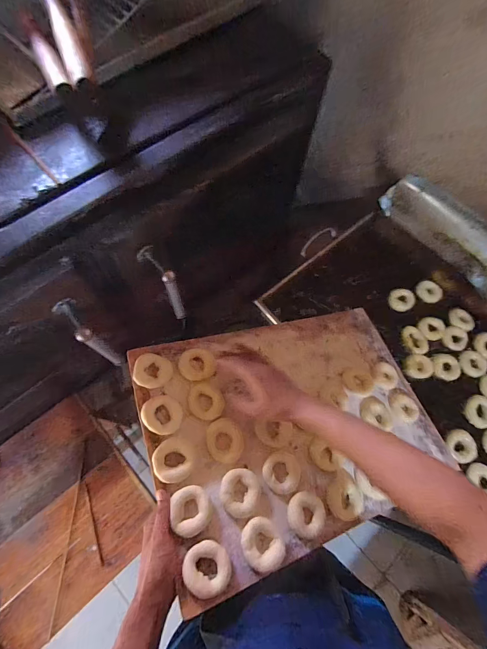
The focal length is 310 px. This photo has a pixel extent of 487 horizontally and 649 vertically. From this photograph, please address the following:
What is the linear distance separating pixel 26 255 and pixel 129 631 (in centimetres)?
53.8

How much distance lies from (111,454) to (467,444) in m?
0.897

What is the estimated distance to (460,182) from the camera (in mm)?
798

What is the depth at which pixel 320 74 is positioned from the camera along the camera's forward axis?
72.1cm

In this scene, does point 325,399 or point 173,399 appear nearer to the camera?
point 173,399

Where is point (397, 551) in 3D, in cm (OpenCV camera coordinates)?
(64.6, 95.5, 131.6)

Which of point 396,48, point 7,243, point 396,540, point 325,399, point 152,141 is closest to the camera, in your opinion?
point 7,243

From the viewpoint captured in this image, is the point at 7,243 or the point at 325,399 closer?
the point at 7,243

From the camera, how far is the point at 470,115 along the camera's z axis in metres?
0.720

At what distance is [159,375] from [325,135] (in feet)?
2.923

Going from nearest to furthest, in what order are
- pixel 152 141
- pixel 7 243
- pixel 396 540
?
1. pixel 7 243
2. pixel 152 141
3. pixel 396 540

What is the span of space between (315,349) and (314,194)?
2.136 feet

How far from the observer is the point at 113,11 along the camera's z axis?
53.5 cm

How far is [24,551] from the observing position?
748 millimetres

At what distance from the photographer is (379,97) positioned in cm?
82.2

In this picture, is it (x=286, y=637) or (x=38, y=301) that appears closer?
(x=286, y=637)

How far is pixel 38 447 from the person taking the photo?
2.736ft

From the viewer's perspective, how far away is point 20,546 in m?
0.752

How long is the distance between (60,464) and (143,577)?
1.725 feet

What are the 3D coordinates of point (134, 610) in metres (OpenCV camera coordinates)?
(-0.144, 0.377, 0.413)

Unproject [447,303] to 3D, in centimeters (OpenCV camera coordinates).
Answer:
(58.0, -5.9, 89.0)

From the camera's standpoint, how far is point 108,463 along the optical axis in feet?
2.730

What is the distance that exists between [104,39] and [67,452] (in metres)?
0.914
